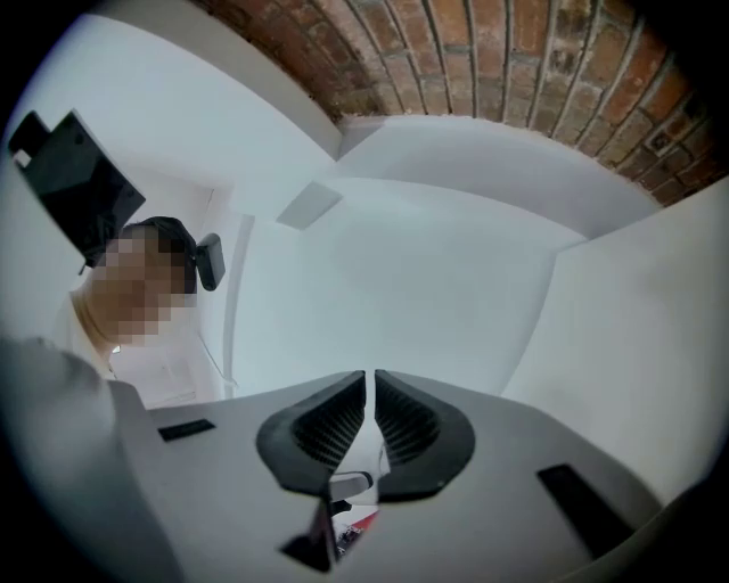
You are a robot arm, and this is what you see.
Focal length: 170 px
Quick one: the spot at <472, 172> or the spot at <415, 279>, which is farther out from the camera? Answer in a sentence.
For the spot at <415, 279> versus the spot at <472, 172>, the deeper object is the spot at <415, 279>.
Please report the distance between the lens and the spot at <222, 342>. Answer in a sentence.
The camera sees the spot at <222, 342> at a depth of 98.2 cm.
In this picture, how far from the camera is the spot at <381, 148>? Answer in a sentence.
Looking through the camera, the spot at <381, 148> is about 39.3 cm away.
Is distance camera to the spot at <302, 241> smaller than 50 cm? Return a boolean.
False
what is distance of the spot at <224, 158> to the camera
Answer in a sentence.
The scene depth at the spot at <224, 158> is 53.0 cm.
